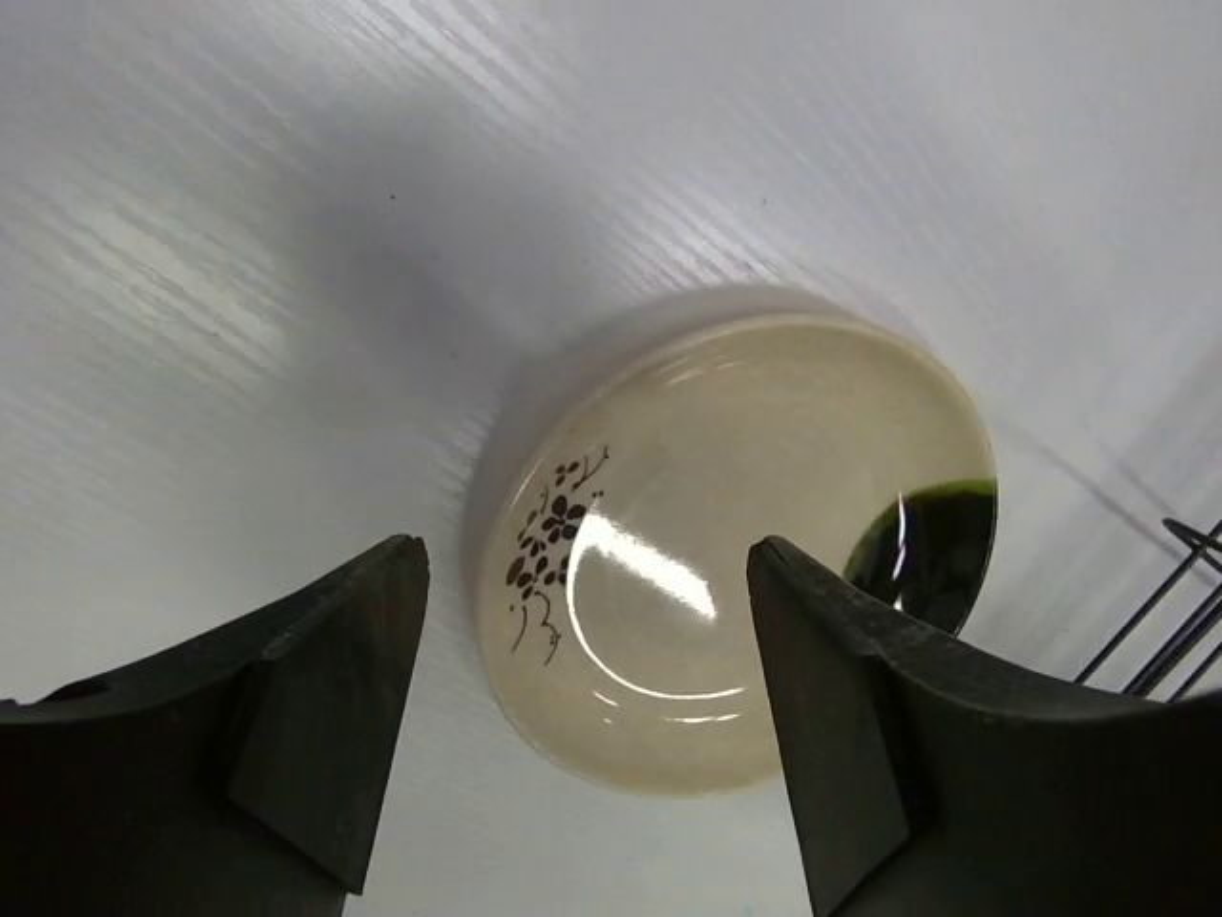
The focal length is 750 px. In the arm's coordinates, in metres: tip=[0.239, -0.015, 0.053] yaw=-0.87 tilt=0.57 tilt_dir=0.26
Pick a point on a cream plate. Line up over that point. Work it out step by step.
Cream plate: pixel (766, 425)
Going straight down, the gripper lands at: (549, 474)
Offset right in the image ≈ 0.060 m
Offset up in the image ≈ 0.007 m
Image right, in the arm's axes = (cos(yaw), sin(yaw)) = (cos(-0.87), sin(-0.87)) = (0.645, -0.764)
Image up, in the arm's axes = (-sin(yaw), cos(yaw)) = (0.764, 0.645)
Move = offset right * image right + offset up * image up = 0.060 * (0.645, -0.764) + 0.007 * (0.764, 0.645) = (0.044, -0.041) m
Goal = tip + move = (0.239, -0.015) + (0.044, -0.041) = (0.283, -0.056) m
Length of the move = sqrt(0.044^2 + (-0.041)^2) = 0.060 m
Lined up before the move (within 0.02 m)? 0.060 >= 0.02, so no
